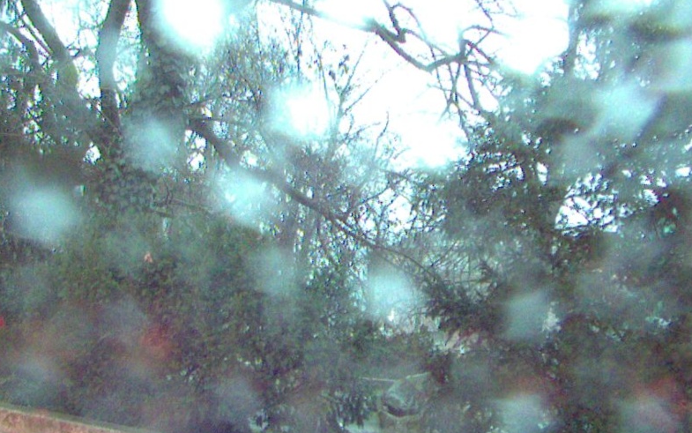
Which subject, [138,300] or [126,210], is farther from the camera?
[126,210]

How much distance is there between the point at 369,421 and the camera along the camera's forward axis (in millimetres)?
6690

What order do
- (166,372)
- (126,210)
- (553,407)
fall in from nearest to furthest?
(553,407) < (166,372) < (126,210)

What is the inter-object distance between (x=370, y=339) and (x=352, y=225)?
288 inches

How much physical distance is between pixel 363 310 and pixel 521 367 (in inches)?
48.0

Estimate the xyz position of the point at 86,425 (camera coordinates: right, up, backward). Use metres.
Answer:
(-1.94, -1.49, -6.25)

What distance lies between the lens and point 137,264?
627 cm

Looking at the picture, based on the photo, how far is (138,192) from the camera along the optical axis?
7835 mm

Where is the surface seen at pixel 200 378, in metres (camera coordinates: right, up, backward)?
(-1.08, -1.15, -6.33)

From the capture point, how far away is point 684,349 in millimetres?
5621

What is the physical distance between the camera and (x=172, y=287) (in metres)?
6.13

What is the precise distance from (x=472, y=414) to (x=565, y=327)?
0.83m

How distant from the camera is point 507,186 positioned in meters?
5.13

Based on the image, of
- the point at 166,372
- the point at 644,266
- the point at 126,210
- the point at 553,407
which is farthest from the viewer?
the point at 126,210

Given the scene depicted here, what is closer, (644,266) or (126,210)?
(644,266)

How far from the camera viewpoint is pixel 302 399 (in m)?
6.05

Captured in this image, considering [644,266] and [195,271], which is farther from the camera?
[644,266]

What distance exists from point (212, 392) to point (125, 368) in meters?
0.70

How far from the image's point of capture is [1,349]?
7.13 metres

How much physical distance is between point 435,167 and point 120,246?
2.41m

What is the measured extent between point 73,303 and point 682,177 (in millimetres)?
4232

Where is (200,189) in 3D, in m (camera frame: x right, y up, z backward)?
(-2.90, 0.51, -17.33)

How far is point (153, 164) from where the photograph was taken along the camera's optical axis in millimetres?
7860
